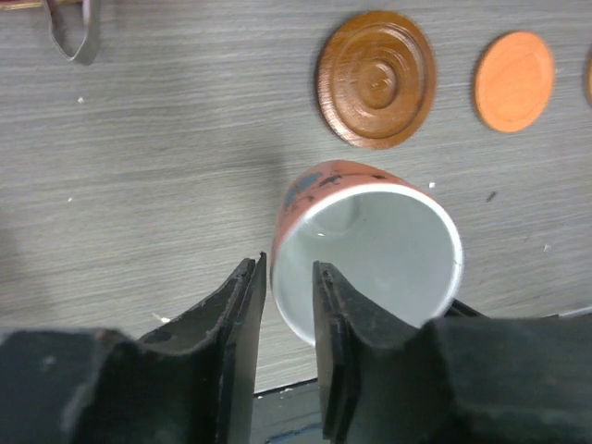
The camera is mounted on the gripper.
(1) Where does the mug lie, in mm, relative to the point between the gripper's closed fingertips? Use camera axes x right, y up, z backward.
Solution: (36, 24, -84)
